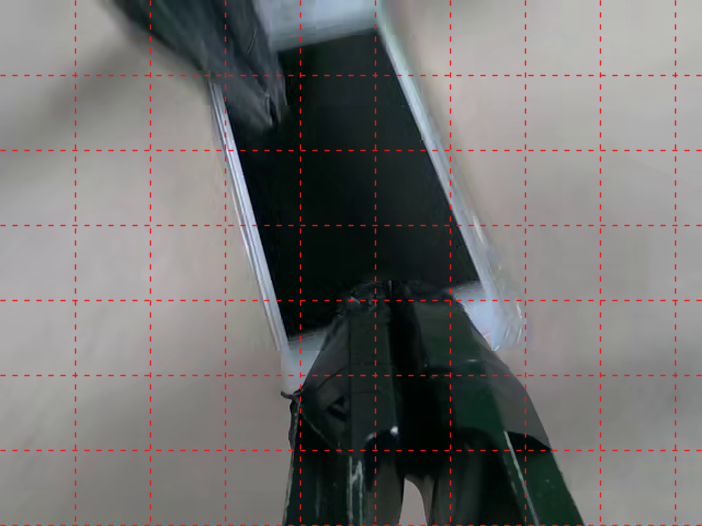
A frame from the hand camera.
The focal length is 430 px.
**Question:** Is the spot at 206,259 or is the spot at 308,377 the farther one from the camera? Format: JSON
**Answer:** {"estimate": "spot at 206,259"}

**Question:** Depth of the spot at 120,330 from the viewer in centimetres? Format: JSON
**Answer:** {"estimate_cm": 11.5}

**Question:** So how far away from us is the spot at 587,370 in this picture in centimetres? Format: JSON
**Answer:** {"estimate_cm": 10.2}

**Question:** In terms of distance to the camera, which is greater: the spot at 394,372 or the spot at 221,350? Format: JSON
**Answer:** {"estimate": "spot at 221,350"}

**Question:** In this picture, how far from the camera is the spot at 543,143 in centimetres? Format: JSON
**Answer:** {"estimate_cm": 12.1}

